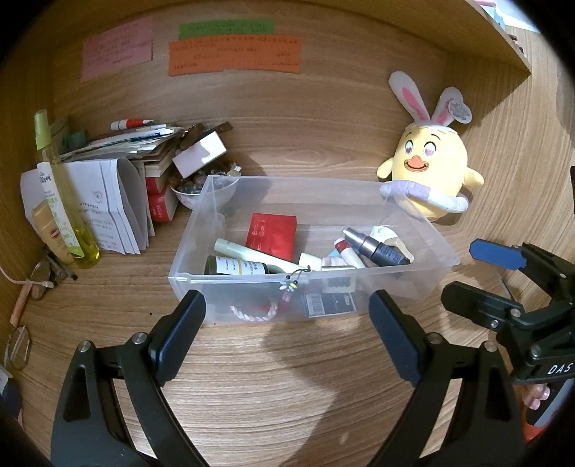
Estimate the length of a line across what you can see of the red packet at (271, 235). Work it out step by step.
Physical span ≈ 5.5 cm
Opposite edges: (248, 233), (294, 238)
Span in the image = sqrt((294 - 248)^2 + (238 - 233)^2) = 46 px
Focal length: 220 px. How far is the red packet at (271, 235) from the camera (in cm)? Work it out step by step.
Depth = focal length * physical span / span in the image = 220 * 5.5 / 46 = 26.3 cm
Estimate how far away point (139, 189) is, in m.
0.228
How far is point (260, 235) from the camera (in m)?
0.254
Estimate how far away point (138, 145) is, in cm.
19.2
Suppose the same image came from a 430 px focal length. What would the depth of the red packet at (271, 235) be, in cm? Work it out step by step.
Depth = focal length * physical span / span in the image = 430 * 5.5 / 46 = 51.4 cm
